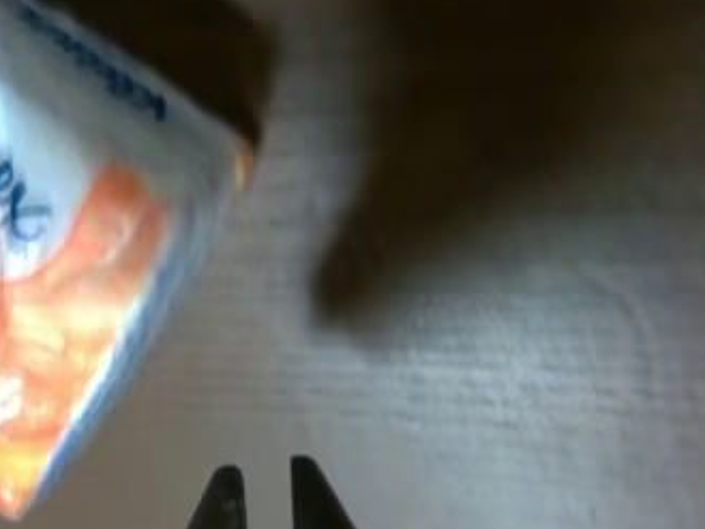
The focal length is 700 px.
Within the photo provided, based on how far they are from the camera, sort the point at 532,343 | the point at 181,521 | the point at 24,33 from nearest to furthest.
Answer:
1. the point at 24,33
2. the point at 532,343
3. the point at 181,521

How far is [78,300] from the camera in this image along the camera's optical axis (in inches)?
3.16

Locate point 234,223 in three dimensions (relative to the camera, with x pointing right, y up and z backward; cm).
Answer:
(-1.8, 0.6, -10.4)

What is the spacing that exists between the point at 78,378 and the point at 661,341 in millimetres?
77

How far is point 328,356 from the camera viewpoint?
0.369 feet

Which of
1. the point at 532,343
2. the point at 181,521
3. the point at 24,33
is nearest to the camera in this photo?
the point at 24,33

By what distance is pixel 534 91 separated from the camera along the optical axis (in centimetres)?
8.6

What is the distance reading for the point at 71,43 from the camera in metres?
0.085

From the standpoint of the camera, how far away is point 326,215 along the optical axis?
100 millimetres

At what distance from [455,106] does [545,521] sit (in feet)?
0.234

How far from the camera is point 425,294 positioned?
103 millimetres

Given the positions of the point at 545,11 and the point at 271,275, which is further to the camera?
the point at 271,275

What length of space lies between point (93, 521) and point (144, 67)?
0.359ft

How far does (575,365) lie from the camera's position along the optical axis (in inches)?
4.07

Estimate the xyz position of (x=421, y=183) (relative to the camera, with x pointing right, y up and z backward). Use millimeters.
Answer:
(9, 11, -95)

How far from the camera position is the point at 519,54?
3.32 inches

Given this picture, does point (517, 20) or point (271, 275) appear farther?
point (271, 275)

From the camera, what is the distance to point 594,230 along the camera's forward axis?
0.093 meters

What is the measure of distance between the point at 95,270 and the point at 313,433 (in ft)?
0.186

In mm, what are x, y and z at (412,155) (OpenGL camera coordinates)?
(7, 14, -93)

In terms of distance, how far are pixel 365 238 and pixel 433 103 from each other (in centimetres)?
2.2

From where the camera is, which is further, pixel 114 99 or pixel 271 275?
pixel 271 275
